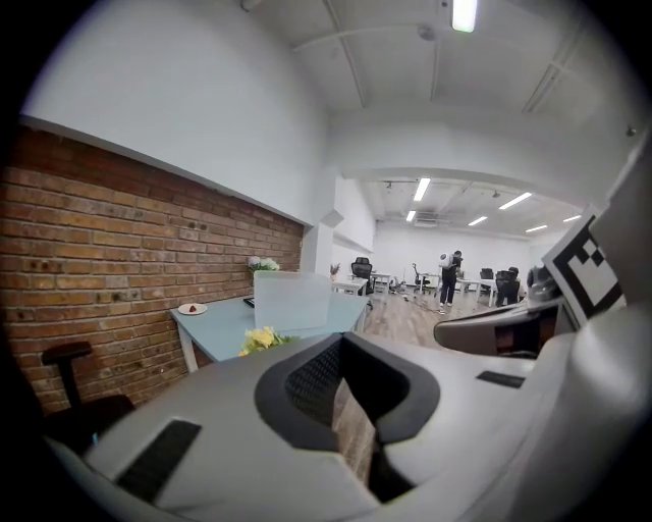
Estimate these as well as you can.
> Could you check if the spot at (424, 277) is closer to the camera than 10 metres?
Yep
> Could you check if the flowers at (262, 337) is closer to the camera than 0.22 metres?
Nope
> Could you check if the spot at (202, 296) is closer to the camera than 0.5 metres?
Nope
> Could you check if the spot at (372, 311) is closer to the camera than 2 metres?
Nope
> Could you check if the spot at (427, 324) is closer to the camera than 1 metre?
Nope
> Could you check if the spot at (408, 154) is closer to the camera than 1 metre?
Nope
